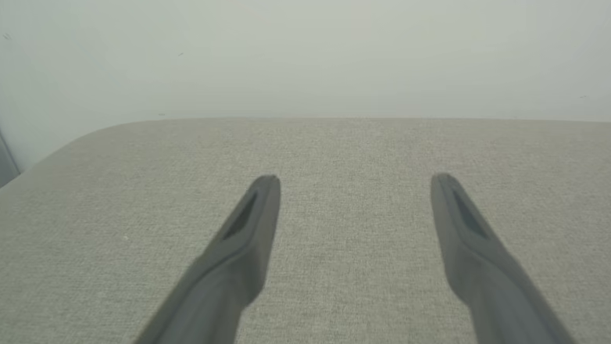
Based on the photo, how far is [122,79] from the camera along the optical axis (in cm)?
73.4

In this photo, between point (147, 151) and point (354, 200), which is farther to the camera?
point (147, 151)

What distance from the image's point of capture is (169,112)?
2.467 feet

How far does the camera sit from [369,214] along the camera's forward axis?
31.2 centimetres

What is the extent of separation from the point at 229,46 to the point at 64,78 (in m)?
0.323

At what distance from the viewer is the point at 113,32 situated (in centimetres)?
69.1

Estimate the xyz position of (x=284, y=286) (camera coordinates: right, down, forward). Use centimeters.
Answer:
(-1.3, 7.5, 26.1)

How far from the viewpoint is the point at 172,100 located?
0.739 metres

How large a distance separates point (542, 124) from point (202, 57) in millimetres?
547

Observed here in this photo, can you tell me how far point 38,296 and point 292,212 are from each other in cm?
17.9

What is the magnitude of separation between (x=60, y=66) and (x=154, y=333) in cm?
81.7

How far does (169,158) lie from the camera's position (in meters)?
0.436

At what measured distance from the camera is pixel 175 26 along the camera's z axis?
0.663 metres

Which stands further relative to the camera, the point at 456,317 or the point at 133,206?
the point at 133,206

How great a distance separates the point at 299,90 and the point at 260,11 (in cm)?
14.1

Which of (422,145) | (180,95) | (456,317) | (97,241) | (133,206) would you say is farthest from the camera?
(180,95)

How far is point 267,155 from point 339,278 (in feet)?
0.632

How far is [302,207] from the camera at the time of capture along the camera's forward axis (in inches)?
13.00

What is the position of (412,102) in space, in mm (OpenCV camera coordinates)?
(188, -122, 650)

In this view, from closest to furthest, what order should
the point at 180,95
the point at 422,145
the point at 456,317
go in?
the point at 456,317 → the point at 422,145 → the point at 180,95

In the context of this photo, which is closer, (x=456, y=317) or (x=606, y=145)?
(x=456, y=317)

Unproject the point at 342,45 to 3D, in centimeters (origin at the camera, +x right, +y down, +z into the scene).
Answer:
(6.1, -20.9, 62.5)

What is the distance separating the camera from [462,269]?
7.6 cm
